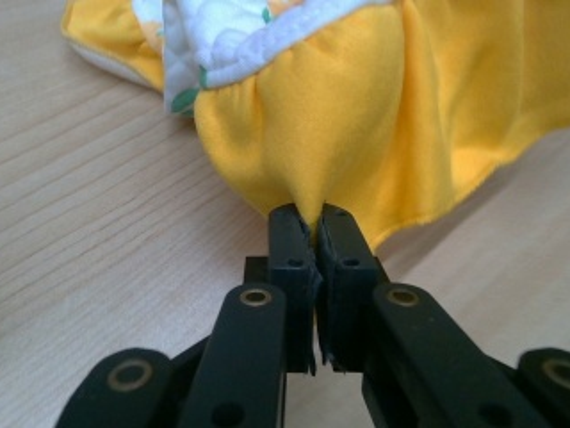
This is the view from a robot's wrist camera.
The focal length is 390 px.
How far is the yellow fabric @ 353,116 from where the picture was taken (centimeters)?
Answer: 9.5
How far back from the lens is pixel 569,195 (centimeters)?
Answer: 18.3
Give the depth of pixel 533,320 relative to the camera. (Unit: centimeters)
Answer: 15.4
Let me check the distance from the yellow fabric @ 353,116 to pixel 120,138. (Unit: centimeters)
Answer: 11.4
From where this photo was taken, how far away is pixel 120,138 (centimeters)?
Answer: 16.5
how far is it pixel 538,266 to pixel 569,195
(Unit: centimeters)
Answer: 4.3
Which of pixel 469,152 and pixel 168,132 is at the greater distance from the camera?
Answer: pixel 168,132
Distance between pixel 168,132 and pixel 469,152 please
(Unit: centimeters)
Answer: 12.2
